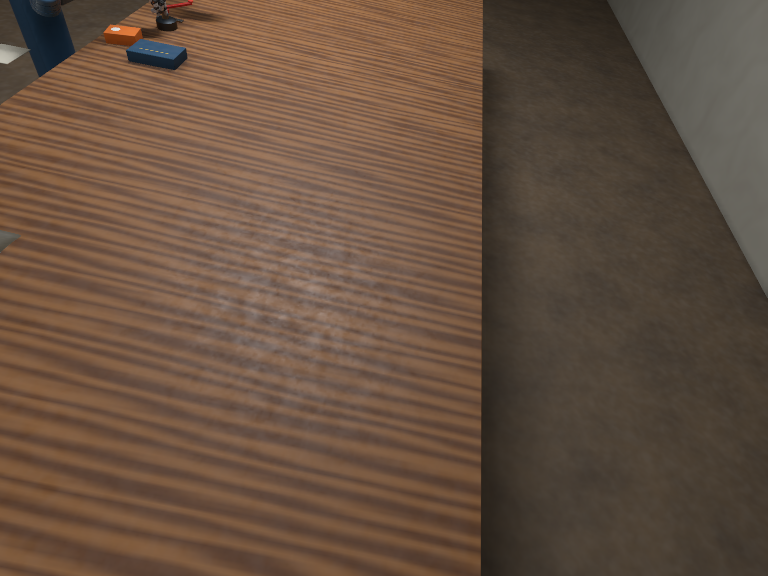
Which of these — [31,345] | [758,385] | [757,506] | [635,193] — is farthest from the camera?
[635,193]

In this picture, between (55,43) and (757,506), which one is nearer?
(757,506)

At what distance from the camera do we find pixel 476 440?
1.20 m

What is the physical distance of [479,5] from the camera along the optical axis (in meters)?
3.43

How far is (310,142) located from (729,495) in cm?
234.4

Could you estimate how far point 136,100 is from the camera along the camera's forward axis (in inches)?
79.73

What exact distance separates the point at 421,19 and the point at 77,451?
3035 mm

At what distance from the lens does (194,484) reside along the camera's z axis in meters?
1.05

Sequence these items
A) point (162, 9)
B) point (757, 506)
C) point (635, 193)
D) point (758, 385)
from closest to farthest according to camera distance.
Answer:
point (757, 506)
point (162, 9)
point (758, 385)
point (635, 193)

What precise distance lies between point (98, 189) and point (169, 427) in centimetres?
94.7

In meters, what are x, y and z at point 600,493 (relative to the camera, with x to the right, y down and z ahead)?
(0.909, 0.862, 2.040)

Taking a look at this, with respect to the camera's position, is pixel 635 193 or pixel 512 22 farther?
pixel 512 22

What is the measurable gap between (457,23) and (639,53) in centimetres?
357.0

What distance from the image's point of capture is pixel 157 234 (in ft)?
5.01

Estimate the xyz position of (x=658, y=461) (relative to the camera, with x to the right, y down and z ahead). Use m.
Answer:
(1.228, 0.776, 2.176)

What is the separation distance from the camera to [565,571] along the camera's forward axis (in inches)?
71.63

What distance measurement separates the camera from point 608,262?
10.029ft

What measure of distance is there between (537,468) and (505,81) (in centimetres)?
380.8

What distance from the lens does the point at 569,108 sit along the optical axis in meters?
4.45

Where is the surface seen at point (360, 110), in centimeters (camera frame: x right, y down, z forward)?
(-10.7, -80.9, 221.6)

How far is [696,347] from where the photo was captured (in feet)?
8.76

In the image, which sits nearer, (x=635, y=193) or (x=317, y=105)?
(x=317, y=105)

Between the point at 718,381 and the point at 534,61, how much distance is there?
3.84m
